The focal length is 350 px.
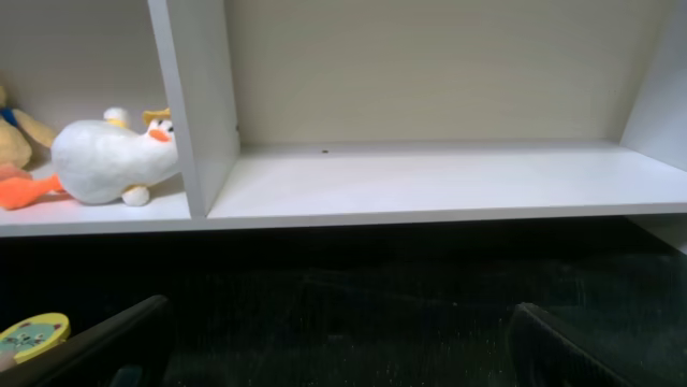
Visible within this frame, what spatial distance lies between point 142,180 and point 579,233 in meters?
0.503

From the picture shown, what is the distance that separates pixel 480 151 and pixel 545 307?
0.211m

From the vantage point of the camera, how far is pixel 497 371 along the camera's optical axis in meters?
0.271

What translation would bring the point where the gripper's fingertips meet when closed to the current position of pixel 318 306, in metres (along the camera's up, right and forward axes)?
(-0.074, -0.023, 0.236)

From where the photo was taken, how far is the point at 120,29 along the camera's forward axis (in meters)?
0.387

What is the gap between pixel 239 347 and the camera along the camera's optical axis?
0.292 metres

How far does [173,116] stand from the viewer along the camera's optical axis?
0.272 meters

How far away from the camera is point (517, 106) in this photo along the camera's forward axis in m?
0.480

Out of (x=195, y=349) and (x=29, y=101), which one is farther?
(x=29, y=101)

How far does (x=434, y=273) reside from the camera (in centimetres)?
37.7

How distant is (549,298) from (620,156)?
0.802 ft

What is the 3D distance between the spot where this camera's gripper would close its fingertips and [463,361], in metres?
0.228

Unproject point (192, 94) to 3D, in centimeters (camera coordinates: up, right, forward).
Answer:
(8.5, -12.3, 28.9)

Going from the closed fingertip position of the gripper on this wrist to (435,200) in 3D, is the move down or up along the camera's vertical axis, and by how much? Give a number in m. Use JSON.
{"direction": "up", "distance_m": 0.027}

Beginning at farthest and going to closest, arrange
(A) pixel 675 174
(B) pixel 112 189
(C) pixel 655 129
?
(C) pixel 655 129, (A) pixel 675 174, (B) pixel 112 189

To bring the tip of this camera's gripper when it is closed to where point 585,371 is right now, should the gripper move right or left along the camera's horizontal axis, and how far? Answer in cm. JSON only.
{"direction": "right", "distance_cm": 4.8}

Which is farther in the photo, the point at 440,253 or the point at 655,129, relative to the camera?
the point at 655,129

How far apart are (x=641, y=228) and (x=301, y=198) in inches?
17.56

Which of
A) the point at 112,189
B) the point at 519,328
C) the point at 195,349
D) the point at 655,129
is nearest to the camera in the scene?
the point at 519,328

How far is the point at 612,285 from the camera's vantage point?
0.357m

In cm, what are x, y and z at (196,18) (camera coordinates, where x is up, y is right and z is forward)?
(15.6, -12.7, 30.6)

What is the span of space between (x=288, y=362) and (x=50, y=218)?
0.242 metres

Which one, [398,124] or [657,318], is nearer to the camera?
[657,318]

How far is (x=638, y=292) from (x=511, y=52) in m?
0.307

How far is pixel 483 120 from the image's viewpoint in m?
0.486

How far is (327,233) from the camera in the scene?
45.0 cm

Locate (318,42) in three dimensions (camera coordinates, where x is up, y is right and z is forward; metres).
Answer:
(0.188, -0.028, 0.427)
